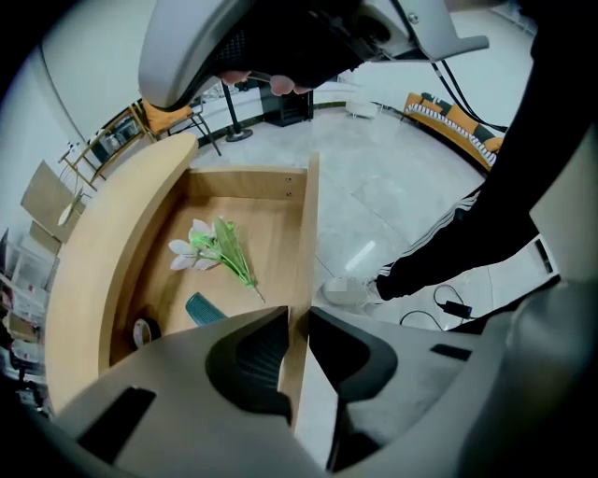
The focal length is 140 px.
Camera-to-pixel (322,119) range in centimeters? Round it. Around 142 cm
Say the depth of pixel (242,155). (in centimeters) Round it. Around 101 cm
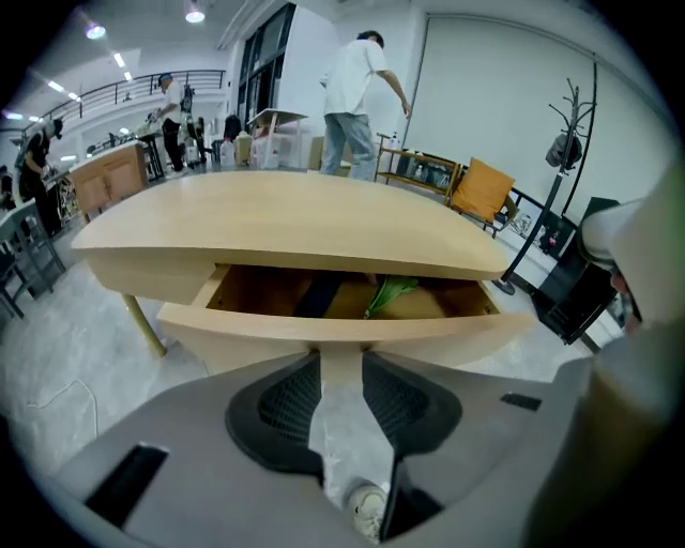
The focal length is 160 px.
Camera-to-orange chair seen at (482,191) range in centimeters? Round it. Around 92 cm
Say the depth of the table seen at (289,218). (in centimeters) Round it. Around 17 cm
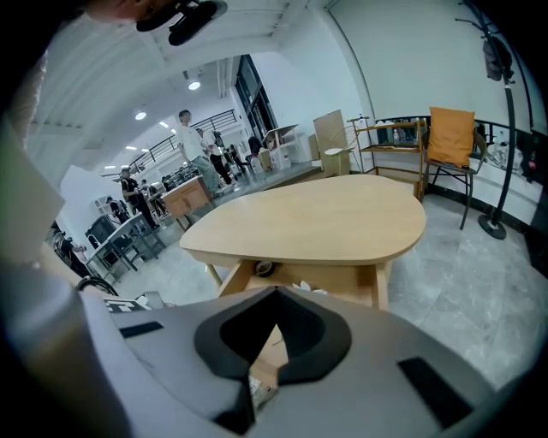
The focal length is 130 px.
Camera-to-pixel (261,284) range in centimeters? Round it. Around 35 cm
Say the depth of the table seen at (317,218). (in centimeters) Round it. Around 35 cm
